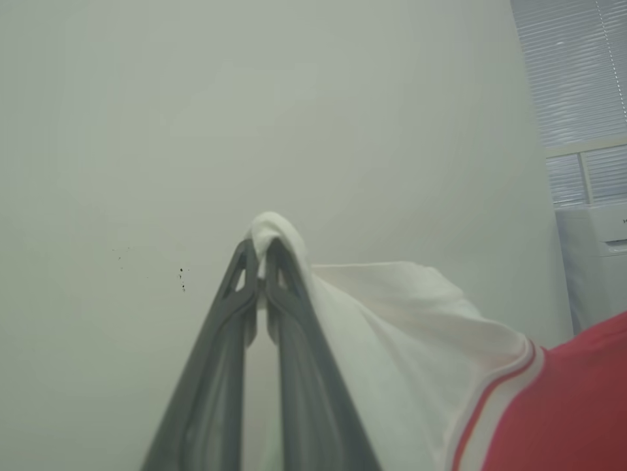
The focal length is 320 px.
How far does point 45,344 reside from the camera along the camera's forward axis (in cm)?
38.0

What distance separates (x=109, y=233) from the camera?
43.6 centimetres

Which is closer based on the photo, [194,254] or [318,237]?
[194,254]

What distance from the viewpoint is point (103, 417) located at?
40.2 centimetres

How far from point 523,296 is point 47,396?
0.97 m

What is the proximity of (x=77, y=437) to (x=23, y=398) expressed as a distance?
0.283 ft

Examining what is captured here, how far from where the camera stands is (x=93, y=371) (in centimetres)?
40.3

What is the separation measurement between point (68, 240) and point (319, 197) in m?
0.41

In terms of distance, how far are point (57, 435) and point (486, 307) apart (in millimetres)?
829

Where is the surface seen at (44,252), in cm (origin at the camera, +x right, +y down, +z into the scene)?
(-36.7, 2.4, 39.2)

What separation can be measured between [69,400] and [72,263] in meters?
0.18

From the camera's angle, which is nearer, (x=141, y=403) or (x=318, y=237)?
(x=141, y=403)

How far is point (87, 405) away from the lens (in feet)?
1.29

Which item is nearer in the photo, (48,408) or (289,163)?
(48,408)

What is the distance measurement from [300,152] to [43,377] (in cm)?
52.5

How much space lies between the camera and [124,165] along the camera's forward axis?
0.46m

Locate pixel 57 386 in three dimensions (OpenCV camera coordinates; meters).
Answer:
(-0.334, 0.199, 0.380)

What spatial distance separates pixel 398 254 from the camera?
67.9 centimetres

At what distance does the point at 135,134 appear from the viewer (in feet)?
1.56

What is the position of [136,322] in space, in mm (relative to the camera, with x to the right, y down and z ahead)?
(-254, 126, 438)

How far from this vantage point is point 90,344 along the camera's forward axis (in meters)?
0.41
